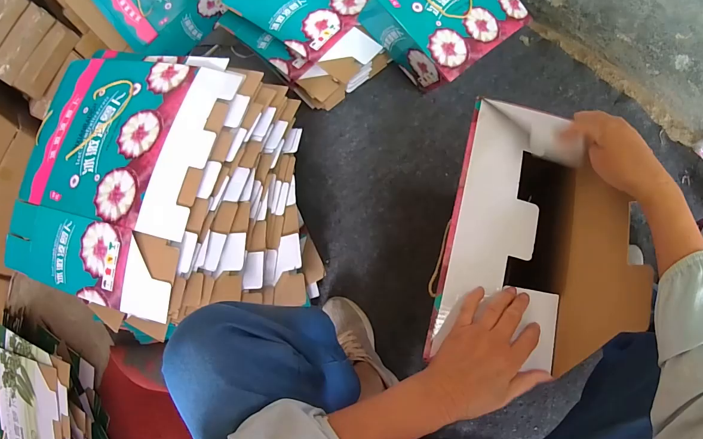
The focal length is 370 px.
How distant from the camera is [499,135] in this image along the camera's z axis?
418mm

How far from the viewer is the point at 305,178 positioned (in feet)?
2.75

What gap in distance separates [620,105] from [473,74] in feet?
1.30

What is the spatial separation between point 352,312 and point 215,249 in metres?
0.28

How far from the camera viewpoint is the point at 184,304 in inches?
22.22

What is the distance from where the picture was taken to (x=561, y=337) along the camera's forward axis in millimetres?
323

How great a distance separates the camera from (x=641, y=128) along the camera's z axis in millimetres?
715

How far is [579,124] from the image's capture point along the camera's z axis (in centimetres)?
32.5

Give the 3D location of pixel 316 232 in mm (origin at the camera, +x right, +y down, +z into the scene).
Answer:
(-75, 27, 781)

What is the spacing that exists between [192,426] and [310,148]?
0.67 meters

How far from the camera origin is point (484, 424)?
0.59 meters

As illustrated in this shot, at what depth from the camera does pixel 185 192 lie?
575 millimetres

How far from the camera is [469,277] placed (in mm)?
370

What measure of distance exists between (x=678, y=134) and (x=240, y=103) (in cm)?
103.5

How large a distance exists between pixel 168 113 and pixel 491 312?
0.61 metres

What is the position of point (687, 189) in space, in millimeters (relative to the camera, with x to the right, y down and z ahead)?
(815, -115, 629)

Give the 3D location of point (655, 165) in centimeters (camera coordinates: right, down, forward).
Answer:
(25.7, -5.9, 23.8)
